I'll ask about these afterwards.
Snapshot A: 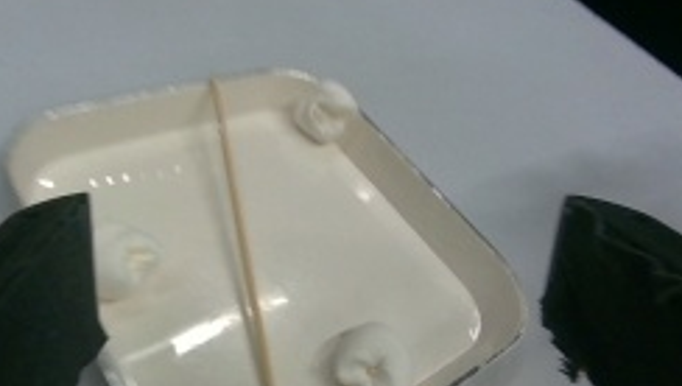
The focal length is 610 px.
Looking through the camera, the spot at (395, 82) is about thirty-four centimetres away.
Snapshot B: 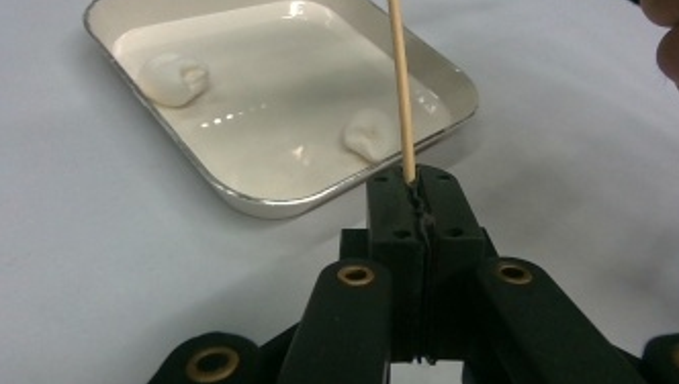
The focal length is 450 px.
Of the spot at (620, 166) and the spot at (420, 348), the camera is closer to the spot at (420, 348).
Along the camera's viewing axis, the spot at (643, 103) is thirty centimetres out.
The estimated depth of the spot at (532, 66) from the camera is thirty centimetres.
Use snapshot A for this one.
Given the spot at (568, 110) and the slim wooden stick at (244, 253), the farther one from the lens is the spot at (568, 110).
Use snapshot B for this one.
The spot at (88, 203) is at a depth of sixteen centimetres.
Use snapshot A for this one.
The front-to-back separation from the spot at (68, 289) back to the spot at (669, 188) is twenty-eight centimetres.
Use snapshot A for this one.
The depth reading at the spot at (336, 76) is thirty-two centimetres.
